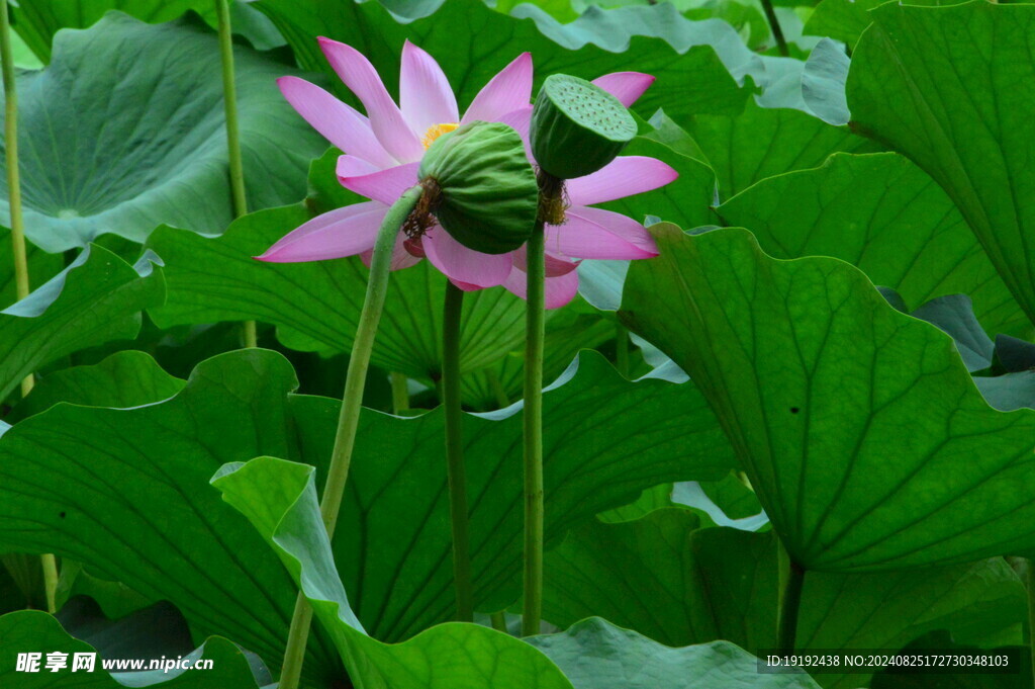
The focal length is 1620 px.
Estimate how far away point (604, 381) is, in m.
1.125
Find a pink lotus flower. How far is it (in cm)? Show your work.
Location: (402, 151)
Opposite edges: (282, 91), (648, 234)
Span in pixels = sqrt((648 - 282)**2 + (234 - 91)**2) = 393 px
Physical span ~ 23.4 cm
Depth = focal length * physical span / span in pixels = 1620 * 23.4 / 393 = 96.5 cm
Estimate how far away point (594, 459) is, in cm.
118.8
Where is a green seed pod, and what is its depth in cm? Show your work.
Location: (481, 186)
Opposite edges: (457, 130), (509, 250)
Span in pixels = sqrt((509 - 457)**2 + (250 - 130)**2) = 131 px
Physical span ~ 7.0 cm
Depth = focal length * physical span / span in pixels = 1620 * 7.0 / 131 = 86.6 cm
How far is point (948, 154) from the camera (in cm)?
113.1
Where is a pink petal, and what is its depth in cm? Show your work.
Location: (331, 235)
Opposite edges: (260, 260), (387, 211)
Span in pixels = sqrt((387 - 260)**2 + (260 - 211)**2) = 136 px
Physical span ~ 8.1 cm
Depth = focal length * physical span / span in pixels = 1620 * 8.1 / 136 = 96.5 cm
